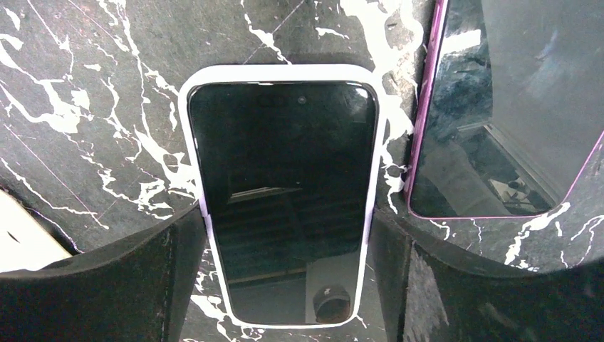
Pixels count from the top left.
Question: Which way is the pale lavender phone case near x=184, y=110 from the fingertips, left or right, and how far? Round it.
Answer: Left: 4 centimeters.

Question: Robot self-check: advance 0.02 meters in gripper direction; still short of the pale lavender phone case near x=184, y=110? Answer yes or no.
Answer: No.

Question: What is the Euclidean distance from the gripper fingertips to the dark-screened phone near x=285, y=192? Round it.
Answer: 2 centimeters.

